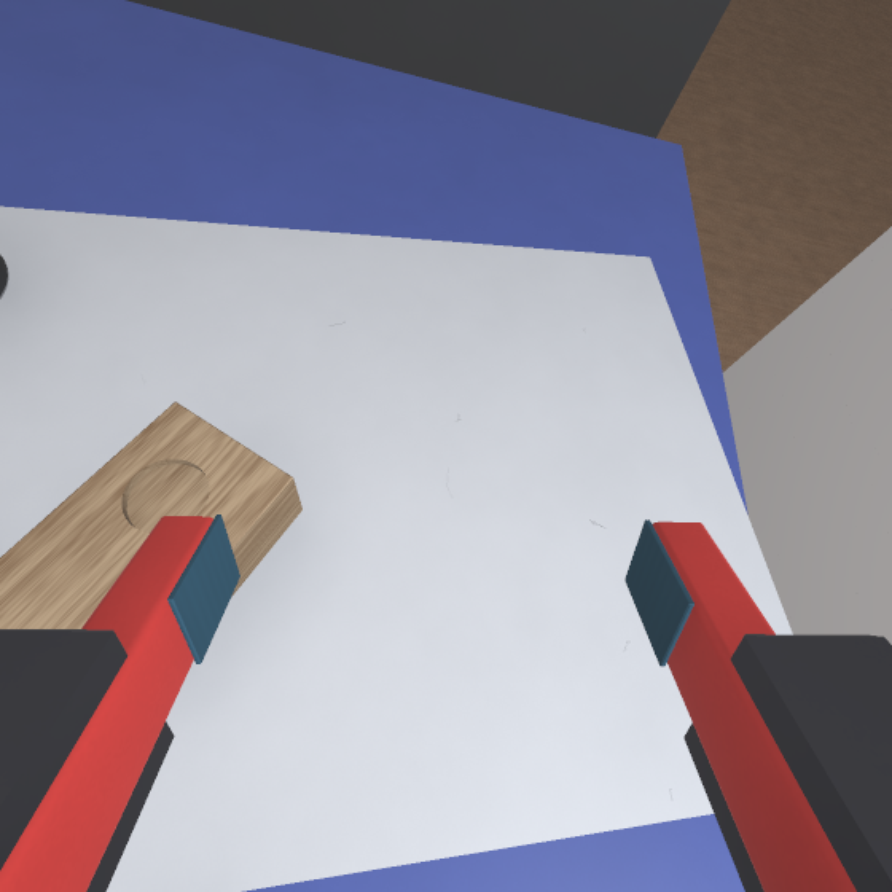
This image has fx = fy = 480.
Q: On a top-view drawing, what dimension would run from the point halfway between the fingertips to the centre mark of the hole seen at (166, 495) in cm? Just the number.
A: 9
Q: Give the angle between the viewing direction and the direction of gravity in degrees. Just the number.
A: 29
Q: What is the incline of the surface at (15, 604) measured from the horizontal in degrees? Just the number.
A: 0
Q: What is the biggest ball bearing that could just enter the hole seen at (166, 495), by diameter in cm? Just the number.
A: 3
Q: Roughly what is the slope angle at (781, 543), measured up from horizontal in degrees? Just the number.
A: 90
